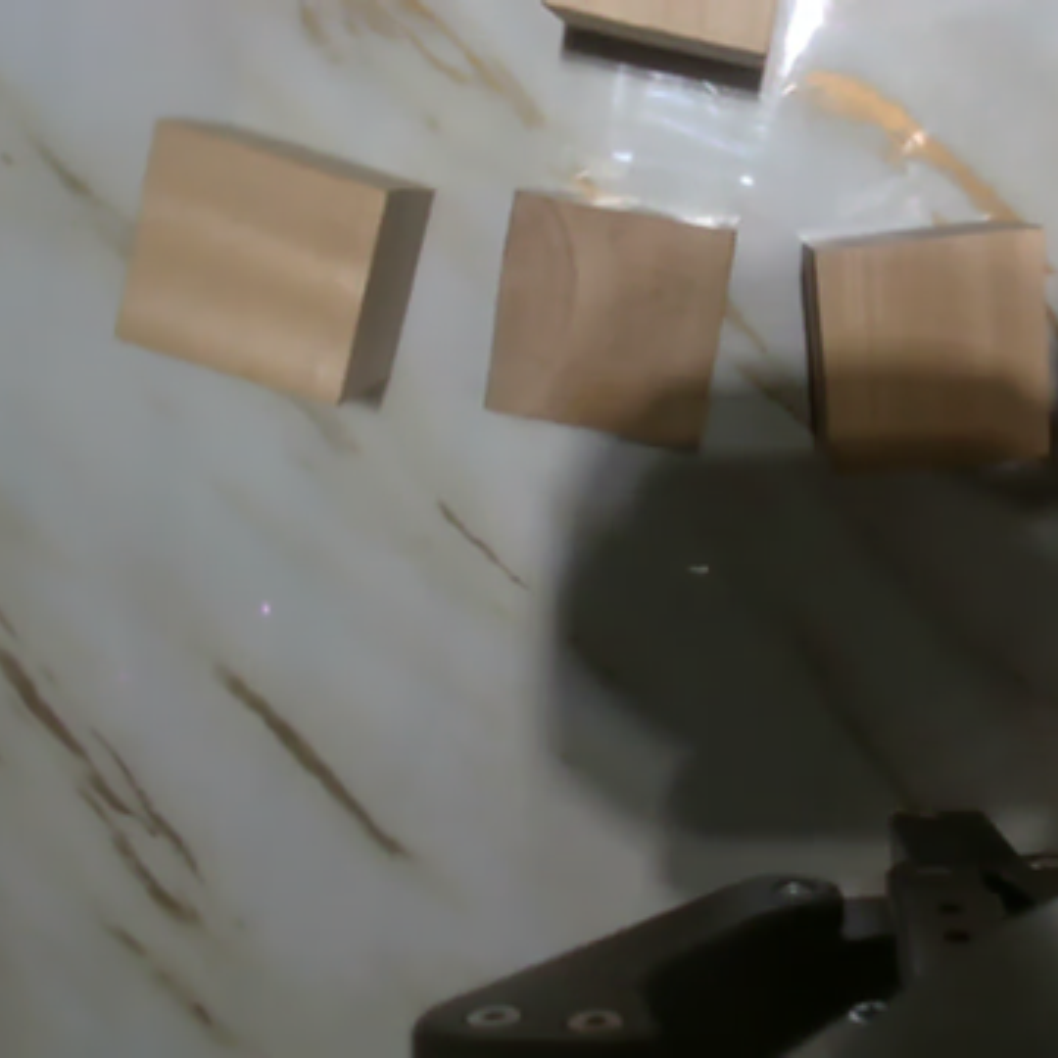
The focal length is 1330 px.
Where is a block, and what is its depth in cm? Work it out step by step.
Position in the image: (274, 230)
Endpoints: (241, 373), (301, 149)
Span in the image = sqrt((301 - 241)**2 + (373 - 149)**2) = 232 px
Real span ~ 6.0 cm
Distance = focal length * real span / span in the image = 1330 * 6.0 / 232 = 34.4 cm
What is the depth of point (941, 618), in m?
0.428
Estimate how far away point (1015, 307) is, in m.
0.347
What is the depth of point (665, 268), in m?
0.342
